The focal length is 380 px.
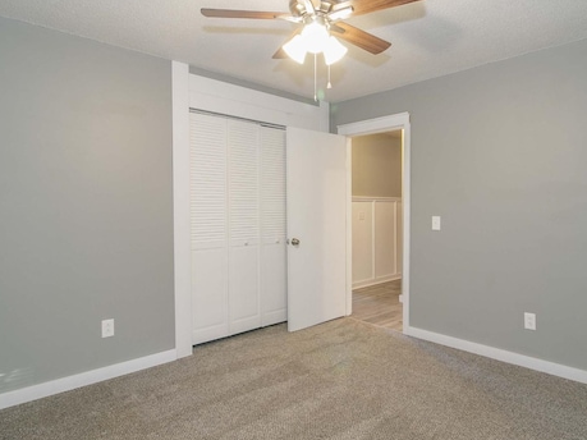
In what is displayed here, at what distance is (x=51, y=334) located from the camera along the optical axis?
2635 millimetres

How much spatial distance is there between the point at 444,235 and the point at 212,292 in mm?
2089

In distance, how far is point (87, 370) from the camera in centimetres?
276

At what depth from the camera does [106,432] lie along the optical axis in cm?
215

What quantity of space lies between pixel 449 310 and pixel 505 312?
47 centimetres

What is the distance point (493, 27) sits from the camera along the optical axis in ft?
7.55

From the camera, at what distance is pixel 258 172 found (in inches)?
146

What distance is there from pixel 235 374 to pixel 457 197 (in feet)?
7.36

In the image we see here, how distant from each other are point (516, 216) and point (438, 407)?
153cm

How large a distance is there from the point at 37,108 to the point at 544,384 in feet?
12.4

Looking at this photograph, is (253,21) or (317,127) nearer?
(253,21)

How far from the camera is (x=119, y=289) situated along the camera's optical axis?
2880 millimetres

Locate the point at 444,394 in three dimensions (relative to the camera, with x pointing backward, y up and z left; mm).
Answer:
(-2354, -1125, -977)

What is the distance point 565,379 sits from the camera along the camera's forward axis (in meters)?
2.48

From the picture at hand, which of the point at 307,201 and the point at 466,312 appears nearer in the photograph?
the point at 466,312

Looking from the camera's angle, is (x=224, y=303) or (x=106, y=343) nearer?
(x=106, y=343)

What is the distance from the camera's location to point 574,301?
8.09 ft

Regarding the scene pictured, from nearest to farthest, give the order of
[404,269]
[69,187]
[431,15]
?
[431,15], [69,187], [404,269]

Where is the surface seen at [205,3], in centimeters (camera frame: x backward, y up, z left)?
(-220, 122, 48)

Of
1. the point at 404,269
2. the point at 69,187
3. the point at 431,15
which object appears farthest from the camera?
the point at 404,269

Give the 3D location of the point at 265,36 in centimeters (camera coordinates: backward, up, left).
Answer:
(-258, 123, 18)

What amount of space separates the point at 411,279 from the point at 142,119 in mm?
2613

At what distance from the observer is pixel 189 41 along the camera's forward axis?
2.72 meters
